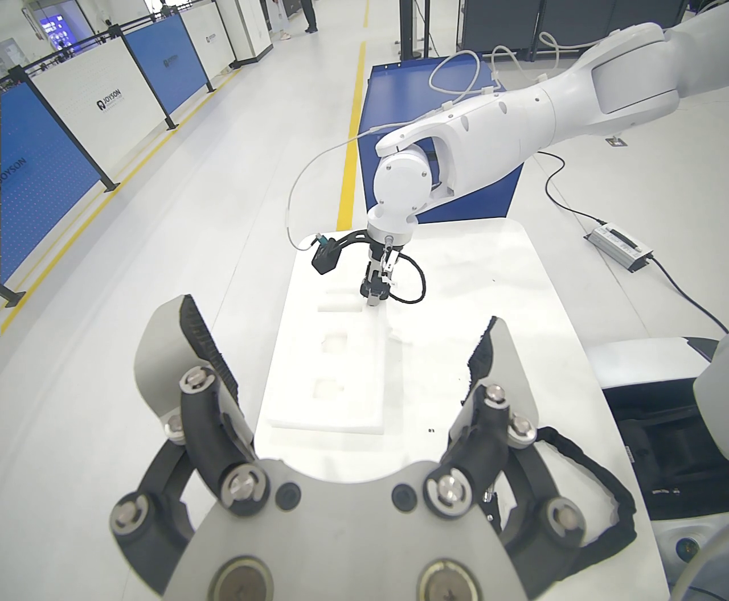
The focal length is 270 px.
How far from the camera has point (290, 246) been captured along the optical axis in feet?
5.547

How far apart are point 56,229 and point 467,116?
3431 mm

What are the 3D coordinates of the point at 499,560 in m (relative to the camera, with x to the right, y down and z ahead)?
(0.029, 0.049, 0.049)

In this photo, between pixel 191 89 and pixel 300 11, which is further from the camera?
pixel 300 11

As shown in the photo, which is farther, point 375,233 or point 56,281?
point 56,281

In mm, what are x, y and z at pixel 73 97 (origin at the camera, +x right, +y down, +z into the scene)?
(-2573, -1948, 2248)

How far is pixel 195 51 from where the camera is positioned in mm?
3778

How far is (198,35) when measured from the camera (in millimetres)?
3835

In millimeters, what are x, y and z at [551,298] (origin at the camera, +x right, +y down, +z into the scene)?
(422, -14, 551)

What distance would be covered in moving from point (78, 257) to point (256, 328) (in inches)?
74.46

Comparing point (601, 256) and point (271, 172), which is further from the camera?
point (271, 172)

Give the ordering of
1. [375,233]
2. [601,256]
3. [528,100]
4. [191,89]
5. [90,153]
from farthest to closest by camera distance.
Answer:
[191,89] → [90,153] → [601,256] → [375,233] → [528,100]

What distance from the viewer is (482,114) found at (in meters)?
0.292

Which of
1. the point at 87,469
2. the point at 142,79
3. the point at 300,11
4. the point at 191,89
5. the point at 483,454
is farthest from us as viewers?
the point at 300,11

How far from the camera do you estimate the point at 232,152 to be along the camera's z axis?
265.6cm

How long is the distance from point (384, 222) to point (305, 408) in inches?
12.96

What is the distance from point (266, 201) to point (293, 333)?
1761 mm

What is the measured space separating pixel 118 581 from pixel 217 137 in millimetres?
3645

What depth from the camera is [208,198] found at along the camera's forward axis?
2.213m

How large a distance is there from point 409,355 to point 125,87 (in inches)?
167.30

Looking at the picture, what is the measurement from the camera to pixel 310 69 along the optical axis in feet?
13.050

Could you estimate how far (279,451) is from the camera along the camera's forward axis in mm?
455

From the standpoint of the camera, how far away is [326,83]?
3439mm
